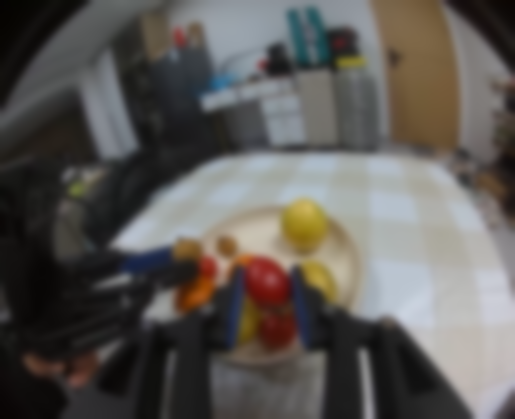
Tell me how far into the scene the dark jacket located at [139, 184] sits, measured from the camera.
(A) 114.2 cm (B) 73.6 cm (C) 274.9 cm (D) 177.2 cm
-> (B) 73.6 cm
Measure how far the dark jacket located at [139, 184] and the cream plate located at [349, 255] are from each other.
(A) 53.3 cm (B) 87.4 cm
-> (B) 87.4 cm
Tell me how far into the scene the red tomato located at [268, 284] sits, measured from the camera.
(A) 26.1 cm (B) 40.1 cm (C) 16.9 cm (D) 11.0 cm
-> (D) 11.0 cm
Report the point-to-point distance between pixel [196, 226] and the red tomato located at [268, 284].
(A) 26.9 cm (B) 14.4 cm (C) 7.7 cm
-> (A) 26.9 cm
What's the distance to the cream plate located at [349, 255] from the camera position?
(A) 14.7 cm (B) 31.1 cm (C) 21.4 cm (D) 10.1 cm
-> (C) 21.4 cm
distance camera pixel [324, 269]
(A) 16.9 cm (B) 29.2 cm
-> (A) 16.9 cm
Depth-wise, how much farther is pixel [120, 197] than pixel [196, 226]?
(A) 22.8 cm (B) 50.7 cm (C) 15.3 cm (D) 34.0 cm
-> (D) 34.0 cm
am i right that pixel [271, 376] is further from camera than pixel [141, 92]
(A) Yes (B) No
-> (B) No
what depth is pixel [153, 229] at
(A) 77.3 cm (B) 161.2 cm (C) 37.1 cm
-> (C) 37.1 cm
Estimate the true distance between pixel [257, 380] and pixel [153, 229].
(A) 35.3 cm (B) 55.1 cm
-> (A) 35.3 cm
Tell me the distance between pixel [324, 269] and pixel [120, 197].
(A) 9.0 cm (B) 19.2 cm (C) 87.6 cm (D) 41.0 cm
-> (C) 87.6 cm
